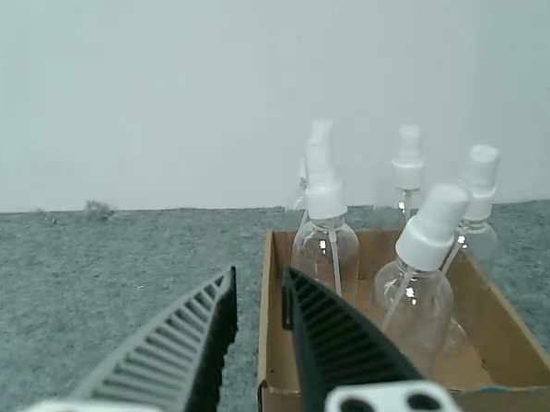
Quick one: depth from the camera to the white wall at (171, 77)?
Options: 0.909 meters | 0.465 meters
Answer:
0.465 meters
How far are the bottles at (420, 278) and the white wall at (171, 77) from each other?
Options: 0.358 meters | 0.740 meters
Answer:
0.358 meters
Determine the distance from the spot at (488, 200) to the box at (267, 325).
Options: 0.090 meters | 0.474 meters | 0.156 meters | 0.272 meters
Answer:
0.156 meters
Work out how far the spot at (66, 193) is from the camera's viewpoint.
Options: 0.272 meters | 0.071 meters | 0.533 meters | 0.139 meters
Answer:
0.533 meters
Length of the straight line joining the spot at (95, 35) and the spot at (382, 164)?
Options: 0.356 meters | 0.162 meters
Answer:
0.356 meters
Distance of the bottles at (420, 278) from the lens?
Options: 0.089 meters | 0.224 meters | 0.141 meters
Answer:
0.224 meters
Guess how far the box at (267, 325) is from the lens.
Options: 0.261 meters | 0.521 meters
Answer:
0.261 meters
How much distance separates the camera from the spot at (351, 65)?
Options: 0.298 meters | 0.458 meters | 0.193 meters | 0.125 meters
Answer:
0.458 meters
